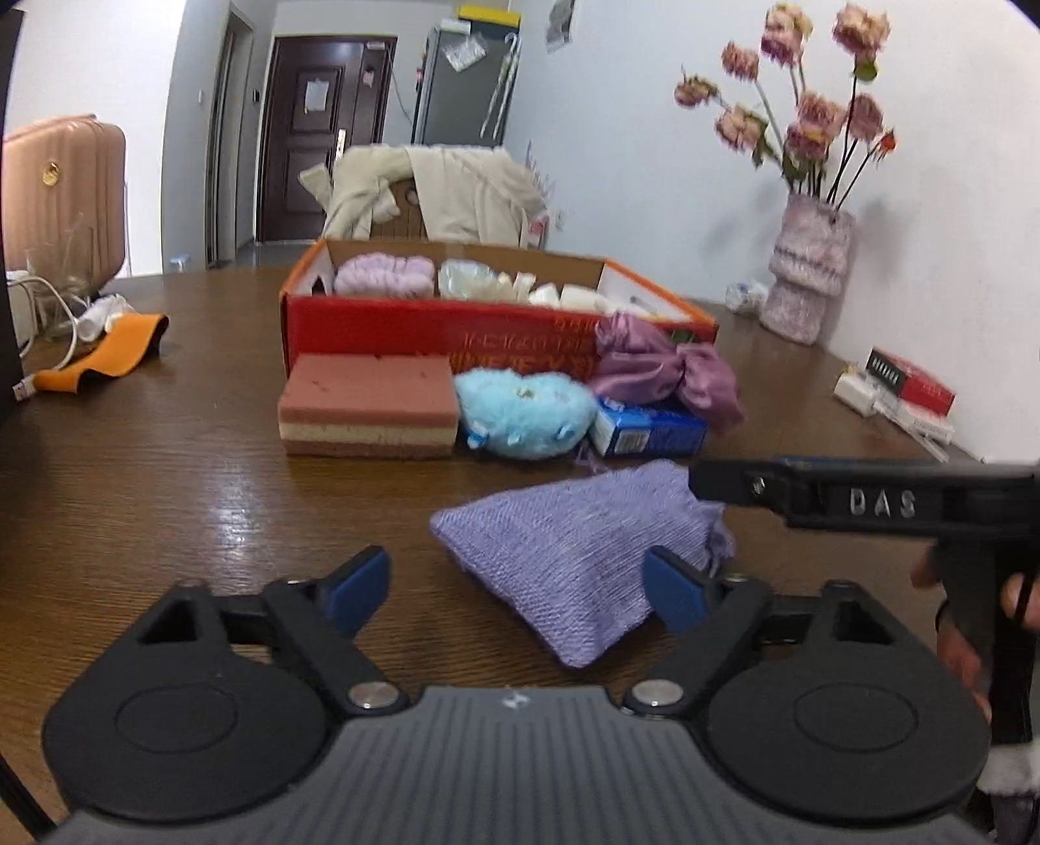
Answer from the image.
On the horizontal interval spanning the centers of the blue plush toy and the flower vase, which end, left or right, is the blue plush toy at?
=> left
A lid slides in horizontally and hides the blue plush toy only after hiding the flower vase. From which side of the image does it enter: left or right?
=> right
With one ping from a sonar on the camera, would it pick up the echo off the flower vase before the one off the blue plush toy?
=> no
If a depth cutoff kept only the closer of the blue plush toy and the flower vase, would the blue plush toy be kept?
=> yes
